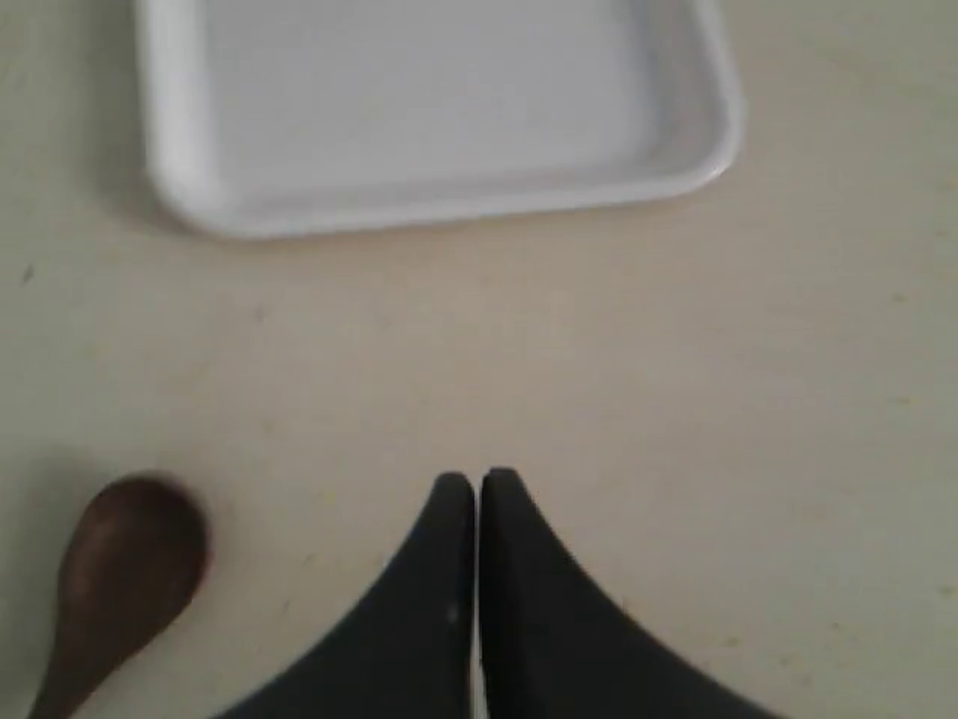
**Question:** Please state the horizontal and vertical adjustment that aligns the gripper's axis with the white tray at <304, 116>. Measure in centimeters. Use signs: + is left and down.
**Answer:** (5.6, -5.1)

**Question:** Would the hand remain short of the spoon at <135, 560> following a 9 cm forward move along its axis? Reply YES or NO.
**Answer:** NO.

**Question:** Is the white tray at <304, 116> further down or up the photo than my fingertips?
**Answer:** Up.

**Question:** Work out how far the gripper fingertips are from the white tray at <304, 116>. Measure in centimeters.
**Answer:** 17.9

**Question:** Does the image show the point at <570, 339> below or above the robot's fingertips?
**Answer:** Above.

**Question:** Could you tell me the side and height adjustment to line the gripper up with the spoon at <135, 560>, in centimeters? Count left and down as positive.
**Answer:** (9.3, 6.0)

